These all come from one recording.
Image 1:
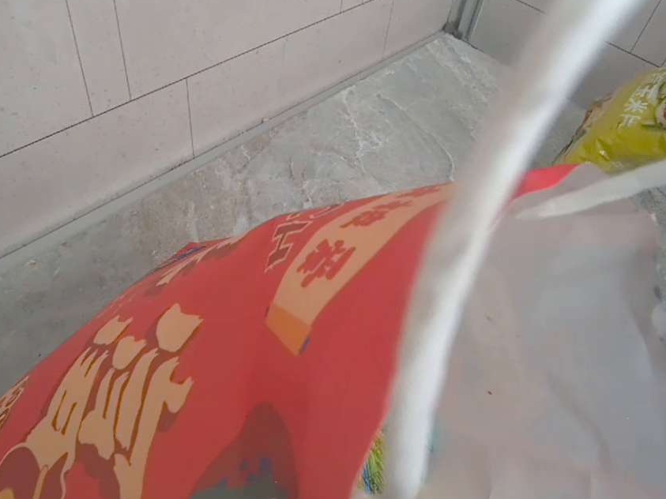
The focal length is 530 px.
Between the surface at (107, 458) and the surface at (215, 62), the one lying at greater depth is the surface at (215, 62).
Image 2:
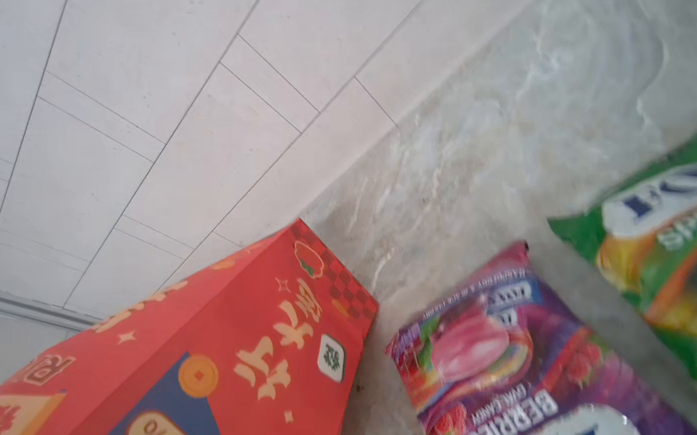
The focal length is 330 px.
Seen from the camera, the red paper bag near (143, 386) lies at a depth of 14cm.
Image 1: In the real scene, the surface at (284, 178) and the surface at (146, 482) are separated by 40cm, point to point.
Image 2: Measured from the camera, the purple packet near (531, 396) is 17cm away.
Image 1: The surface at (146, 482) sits 12cm from the camera.
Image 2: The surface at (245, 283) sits 22cm from the camera.
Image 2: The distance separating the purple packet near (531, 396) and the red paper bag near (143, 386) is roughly 19cm.
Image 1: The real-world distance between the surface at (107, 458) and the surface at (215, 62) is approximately 44cm.
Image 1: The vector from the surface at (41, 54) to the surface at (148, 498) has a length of 37cm.
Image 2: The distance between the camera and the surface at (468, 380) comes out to 19cm.
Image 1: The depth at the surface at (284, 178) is 50cm.
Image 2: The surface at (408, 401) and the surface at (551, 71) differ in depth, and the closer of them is the surface at (408, 401).
